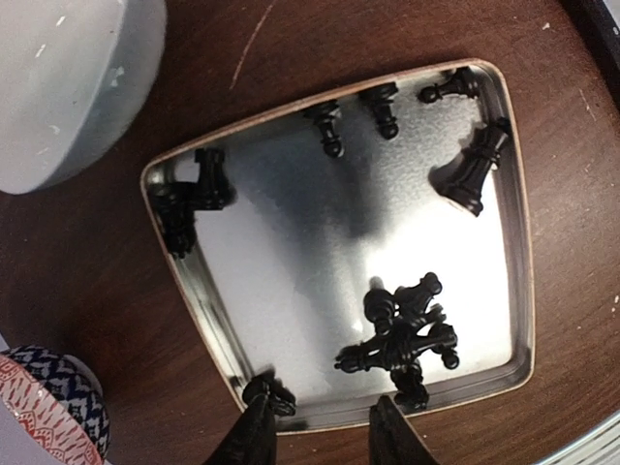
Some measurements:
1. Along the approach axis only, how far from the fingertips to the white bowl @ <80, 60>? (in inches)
Moving straight along its axis, the tool tip reaches the level of the white bowl @ <80, 60> after 1.1 inches.
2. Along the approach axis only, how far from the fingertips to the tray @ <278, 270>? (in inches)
Moving straight along its axis, the tool tip reaches the level of the tray @ <278, 270> after 2.9 inches.
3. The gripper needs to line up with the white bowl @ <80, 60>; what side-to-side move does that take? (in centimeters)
The side offset from the fingertips to the white bowl @ <80, 60> works out to 7.7 centimeters left.
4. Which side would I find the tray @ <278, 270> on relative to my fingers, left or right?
To grasp the tray @ <278, 270>, the jaws have to slide left.
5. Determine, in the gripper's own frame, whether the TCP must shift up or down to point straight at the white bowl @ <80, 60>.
In the tool frame, the vertical direction toward the white bowl @ <80, 60> is up.
